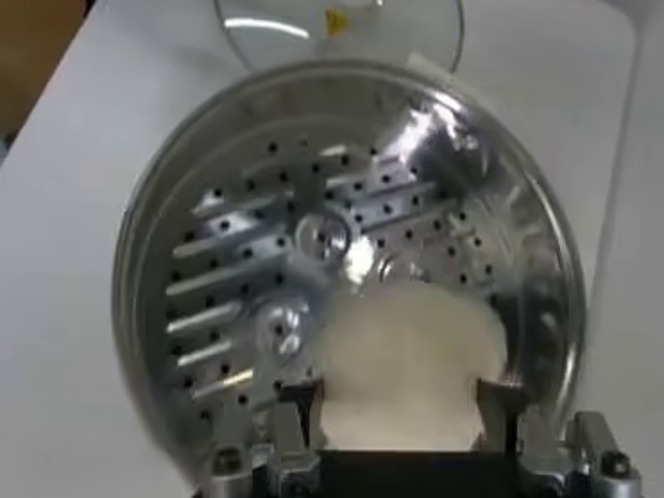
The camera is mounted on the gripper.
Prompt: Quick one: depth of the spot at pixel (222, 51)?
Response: 24.3in.

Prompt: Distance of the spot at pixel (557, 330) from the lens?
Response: 15.8in.

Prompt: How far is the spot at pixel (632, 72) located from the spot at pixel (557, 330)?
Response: 20.5in.

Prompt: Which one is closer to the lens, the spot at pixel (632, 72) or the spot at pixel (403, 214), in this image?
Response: The spot at pixel (403, 214).

